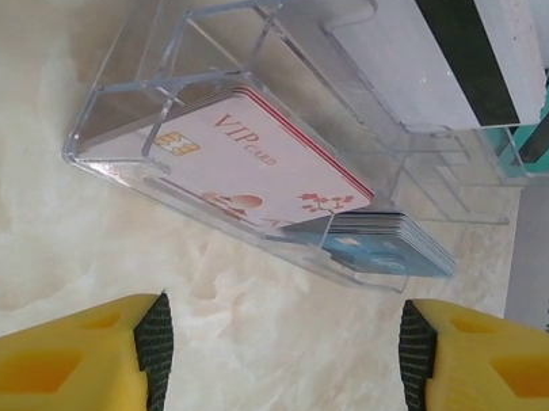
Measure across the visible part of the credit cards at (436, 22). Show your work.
Physical size ≈ 5.7 cm
Edges: (306, 53), (525, 2)
Size in pixels = √((525 - 306)² + (53 - 2)²) = 225 px
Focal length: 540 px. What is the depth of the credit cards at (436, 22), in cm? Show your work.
Depth = focal length × physical size / size in pixels = 540 × 5.7 / 225 = 13.7 cm
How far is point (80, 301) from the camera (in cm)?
15.8
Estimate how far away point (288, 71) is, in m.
0.227
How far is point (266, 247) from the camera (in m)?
0.229
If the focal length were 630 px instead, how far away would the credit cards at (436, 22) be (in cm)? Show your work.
Depth = focal length × physical size / size in pixels = 630 × 5.7 / 225 = 16.0 cm
